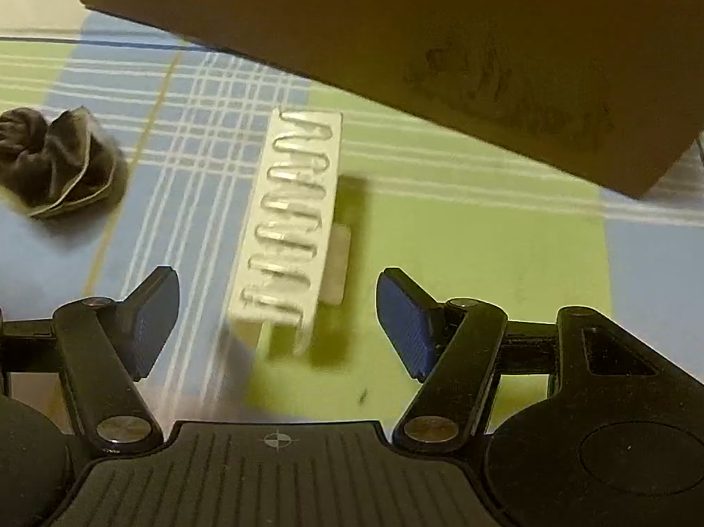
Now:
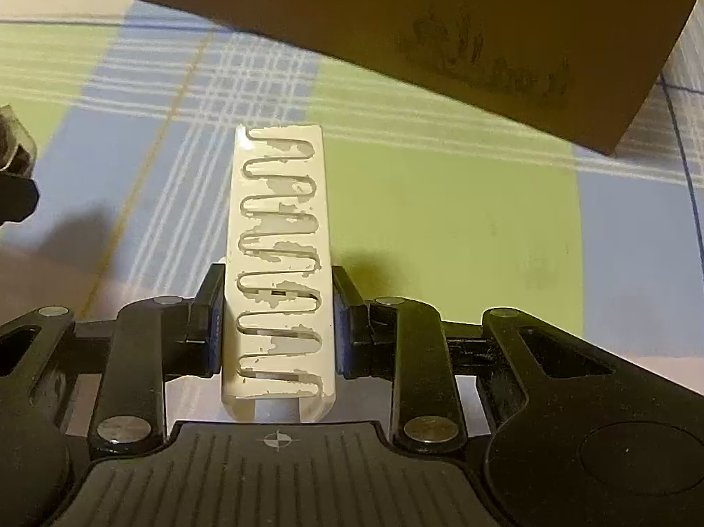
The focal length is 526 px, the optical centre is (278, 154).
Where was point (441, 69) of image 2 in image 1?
[456, 103]
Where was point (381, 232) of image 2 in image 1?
hidden
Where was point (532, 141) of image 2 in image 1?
[557, 184]
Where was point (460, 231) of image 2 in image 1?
hidden
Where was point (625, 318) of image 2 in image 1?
hidden
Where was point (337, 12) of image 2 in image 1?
[334, 34]
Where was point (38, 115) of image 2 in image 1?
out of view
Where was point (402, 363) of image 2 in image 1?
on the gripper
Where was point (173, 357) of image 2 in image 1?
on the gripper
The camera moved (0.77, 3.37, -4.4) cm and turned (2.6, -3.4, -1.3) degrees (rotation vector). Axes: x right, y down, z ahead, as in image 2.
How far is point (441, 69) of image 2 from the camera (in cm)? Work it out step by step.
Same point in image 1: (456, 103)
Lens distortion: too large to triangulate
Depth ≈ 26.7 cm
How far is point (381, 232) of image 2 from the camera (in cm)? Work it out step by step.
Same point in image 1: hidden, so can't triangulate
Depth ≈ 23.8 cm
